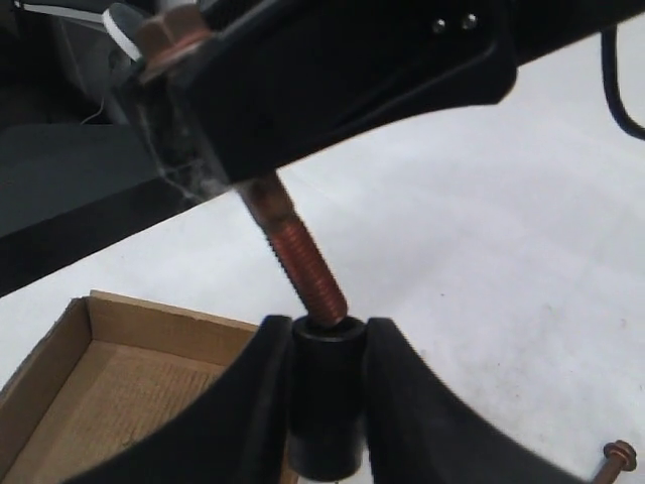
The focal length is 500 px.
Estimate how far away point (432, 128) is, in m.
0.622
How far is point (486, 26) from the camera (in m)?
0.098
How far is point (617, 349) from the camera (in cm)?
39.0
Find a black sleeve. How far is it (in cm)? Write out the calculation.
Position in the image: (328, 413)
Edges: (291, 398), (362, 400)
Size in the image = √((362 - 291)² + (400 - 398)²) = 71 px
Actual size ≈ 1.5 cm
Distance = focal length × actual size / size in the image = 500 × 1.5 / 71 = 10.6 cm
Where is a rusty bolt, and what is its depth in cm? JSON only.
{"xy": [304, 266], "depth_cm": 10.2}
